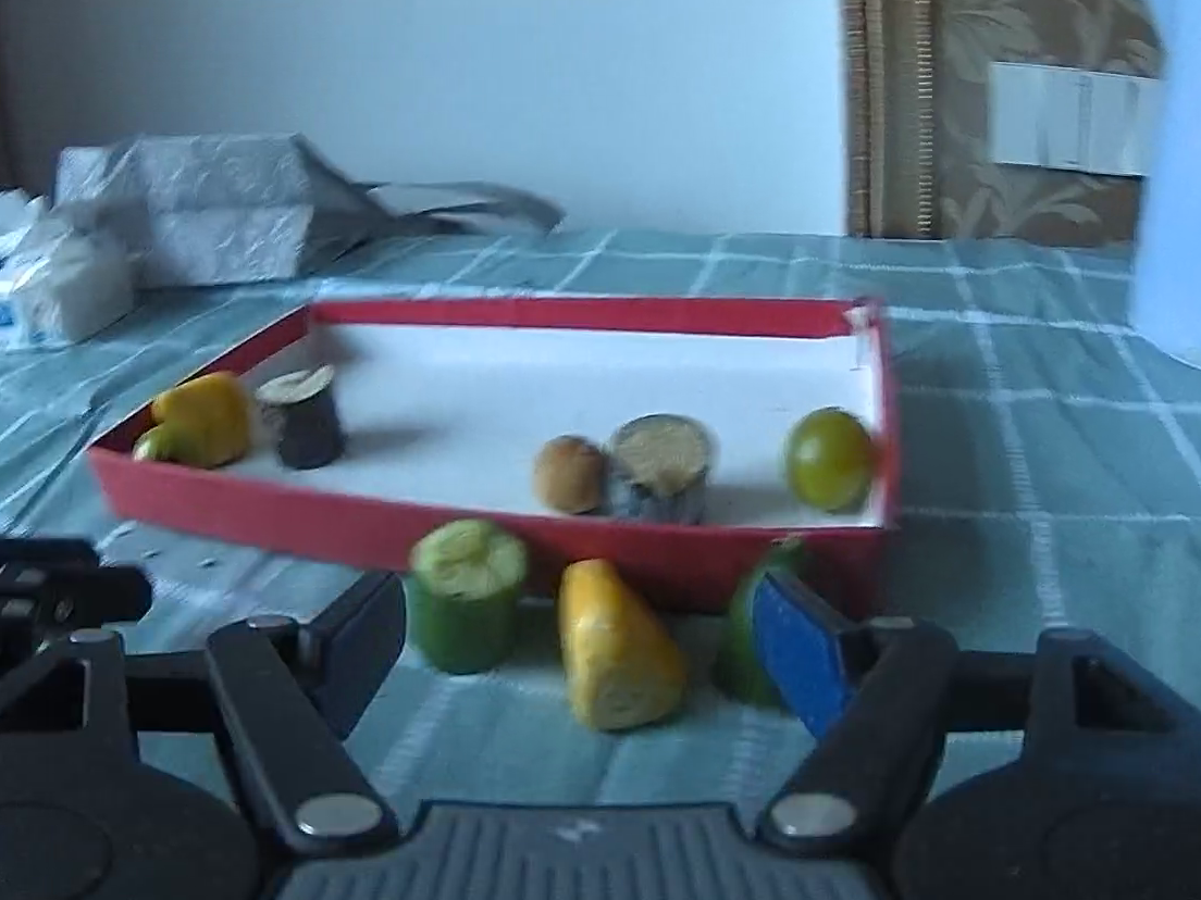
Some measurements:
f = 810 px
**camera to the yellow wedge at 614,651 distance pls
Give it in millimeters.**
About 195 millimetres.

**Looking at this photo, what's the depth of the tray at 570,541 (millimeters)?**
About 236 millimetres.

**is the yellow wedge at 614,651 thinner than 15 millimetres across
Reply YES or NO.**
NO.

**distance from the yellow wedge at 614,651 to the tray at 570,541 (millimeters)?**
About 47 millimetres.

